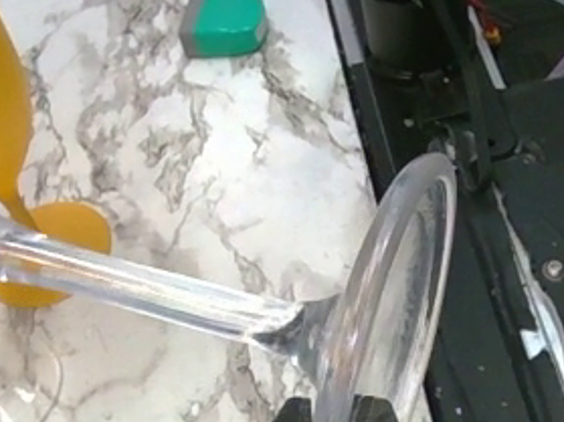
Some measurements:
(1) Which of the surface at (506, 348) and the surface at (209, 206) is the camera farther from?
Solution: surface at (209, 206)
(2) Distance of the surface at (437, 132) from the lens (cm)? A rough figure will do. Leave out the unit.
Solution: 51
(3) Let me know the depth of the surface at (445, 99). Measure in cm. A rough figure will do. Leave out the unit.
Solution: 52
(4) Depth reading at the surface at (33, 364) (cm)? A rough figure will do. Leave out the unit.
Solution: 47
